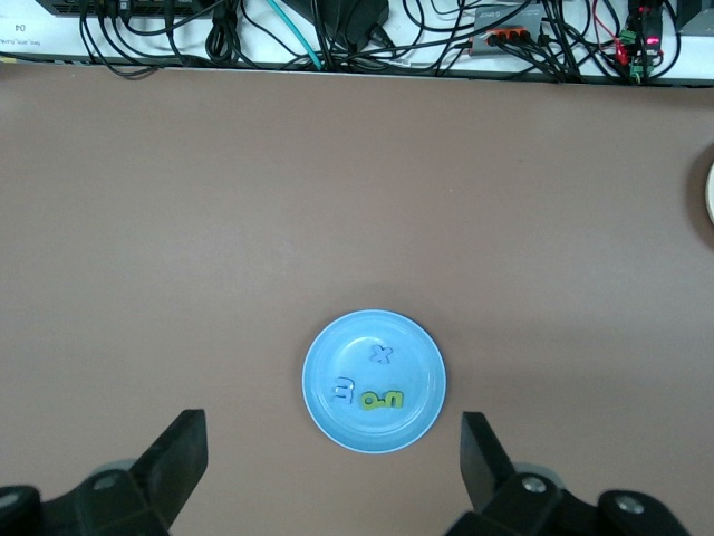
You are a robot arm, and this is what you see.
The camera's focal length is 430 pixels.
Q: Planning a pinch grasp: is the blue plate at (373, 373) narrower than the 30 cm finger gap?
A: yes
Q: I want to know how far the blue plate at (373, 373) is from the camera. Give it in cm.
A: 62.2 cm
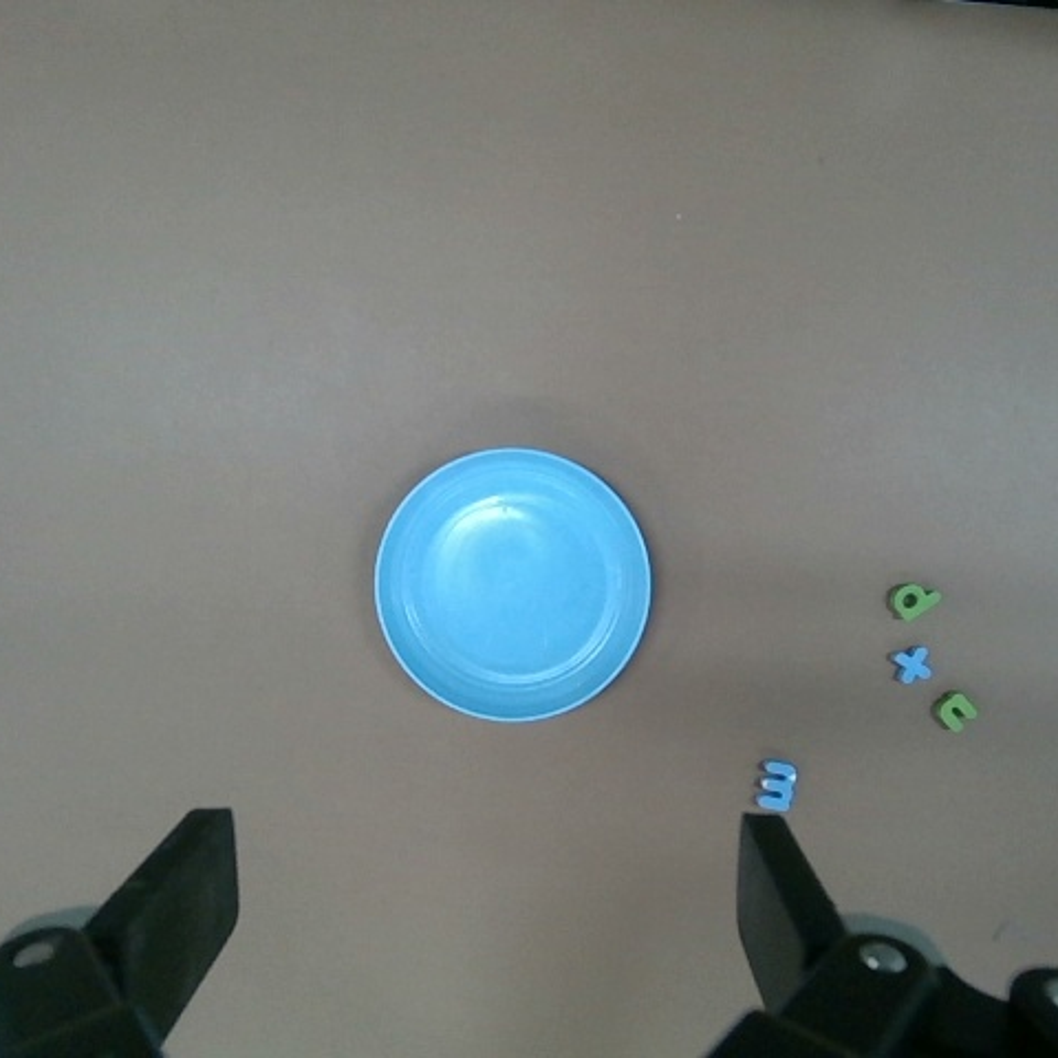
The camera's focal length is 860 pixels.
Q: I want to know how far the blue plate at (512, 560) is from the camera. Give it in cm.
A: 63.8 cm
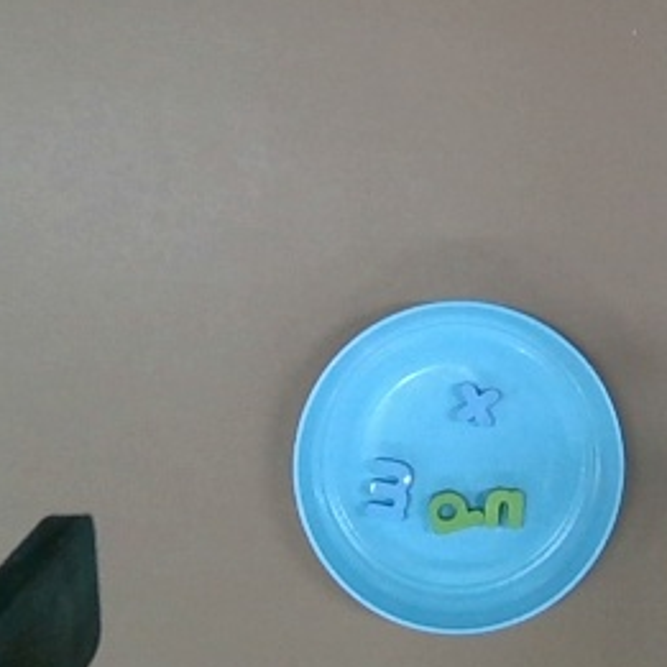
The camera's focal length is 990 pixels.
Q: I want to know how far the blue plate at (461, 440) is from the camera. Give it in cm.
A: 61.8 cm
